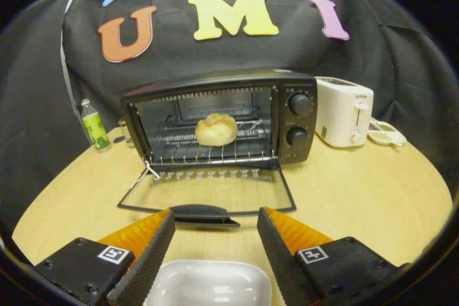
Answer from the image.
**Suppose a depth-based mist overlay is applied to the picture. Which of the small bottle at (88, 113) or the white toaster would be hidden less by the mist?**
the white toaster

**To move the white toaster away from the middle of the image, do I slide it left or right?**
right

**Splitting the image with a vertical line between the small bottle at (88, 113) and the white toaster, is the small bottle at (88, 113) in the right or left part?**
left

**If you were aiming the camera, would you swing it right or left to put the small bottle at (88, 113) dead centre?**
left

